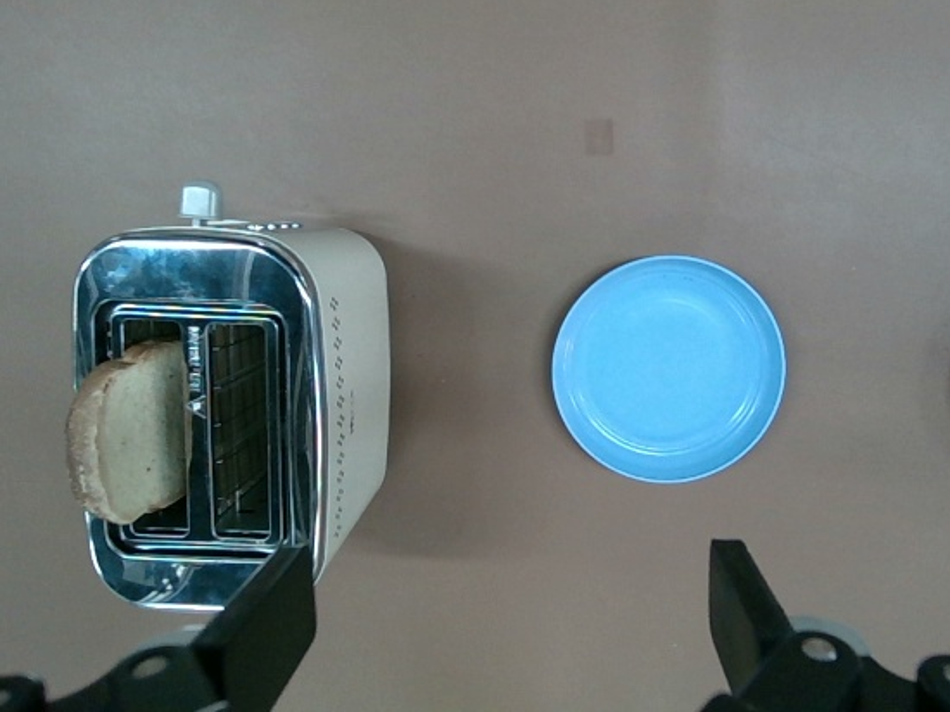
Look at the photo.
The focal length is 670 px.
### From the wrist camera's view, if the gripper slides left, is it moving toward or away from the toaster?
Toward.

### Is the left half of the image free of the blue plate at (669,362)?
Yes.

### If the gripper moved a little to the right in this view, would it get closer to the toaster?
No.

